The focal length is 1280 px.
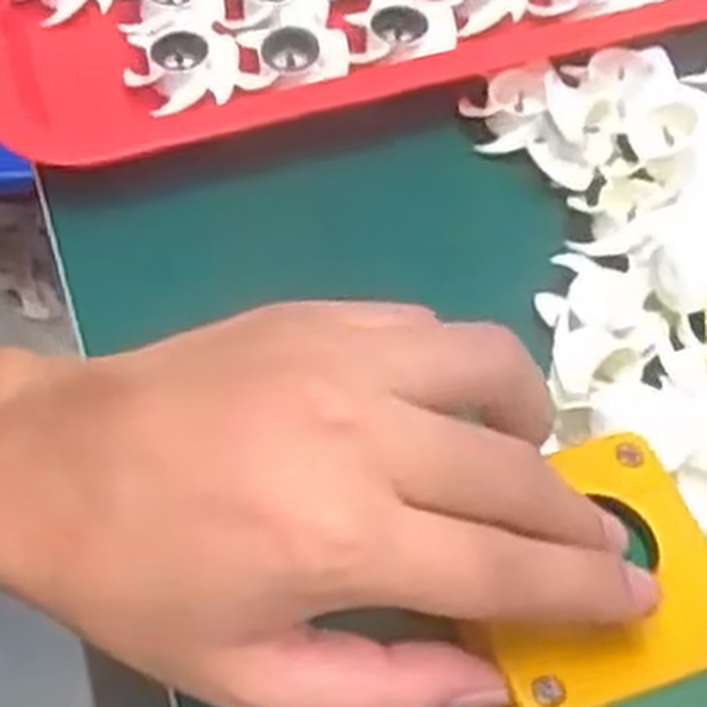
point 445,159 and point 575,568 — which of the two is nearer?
point 575,568

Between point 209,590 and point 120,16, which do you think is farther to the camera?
point 120,16

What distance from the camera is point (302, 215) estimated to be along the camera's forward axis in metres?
0.470

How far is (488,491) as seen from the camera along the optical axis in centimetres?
29.7

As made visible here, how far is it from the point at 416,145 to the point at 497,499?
207 mm

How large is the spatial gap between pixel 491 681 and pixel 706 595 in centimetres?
6.6

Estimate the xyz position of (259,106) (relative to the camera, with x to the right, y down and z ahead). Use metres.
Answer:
(-0.035, -0.092, 0.468)

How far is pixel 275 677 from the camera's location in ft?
0.975

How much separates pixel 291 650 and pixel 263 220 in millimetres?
211

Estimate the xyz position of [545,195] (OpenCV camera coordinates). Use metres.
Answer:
(0.068, -0.057, 0.459)

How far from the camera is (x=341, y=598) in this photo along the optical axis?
280 millimetres

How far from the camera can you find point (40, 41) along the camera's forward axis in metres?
0.514

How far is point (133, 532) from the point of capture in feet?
0.910

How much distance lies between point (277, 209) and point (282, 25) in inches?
3.15

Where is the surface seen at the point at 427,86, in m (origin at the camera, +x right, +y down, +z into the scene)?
(0.028, -0.101, 0.480)

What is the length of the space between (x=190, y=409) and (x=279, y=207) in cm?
20.1

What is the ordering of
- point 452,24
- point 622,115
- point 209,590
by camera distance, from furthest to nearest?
point 452,24 > point 622,115 > point 209,590

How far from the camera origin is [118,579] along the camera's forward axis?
283 mm

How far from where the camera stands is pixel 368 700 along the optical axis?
0.303 metres

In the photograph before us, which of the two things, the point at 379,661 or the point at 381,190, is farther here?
the point at 381,190

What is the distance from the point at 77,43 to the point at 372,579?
31.2 cm

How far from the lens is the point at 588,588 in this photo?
11.91 inches

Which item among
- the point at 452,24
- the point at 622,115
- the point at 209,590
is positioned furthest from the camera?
the point at 452,24
